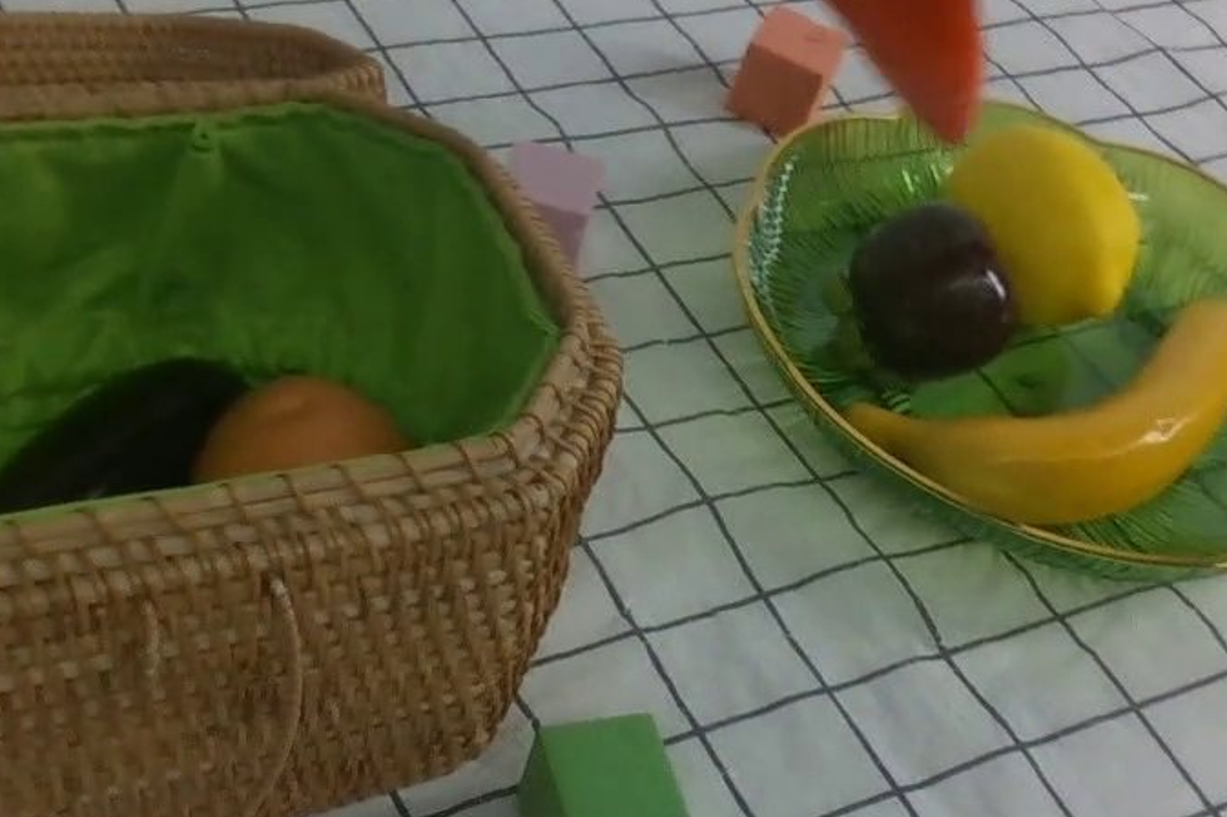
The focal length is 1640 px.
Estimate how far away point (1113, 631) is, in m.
0.57
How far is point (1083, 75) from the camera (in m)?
0.80
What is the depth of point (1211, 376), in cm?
58.4
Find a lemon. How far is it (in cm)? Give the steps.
Pixel: (1032, 179)
Edges: (998, 130), (1108, 313)
Size in the image = sqrt((1108 - 998)^2 + (313 - 130)^2) = 214 px
Physical size ≈ 8.0 cm
Distance = focal length * physical size / size in the image = 1640 * 8.0 / 214 = 61.3 cm
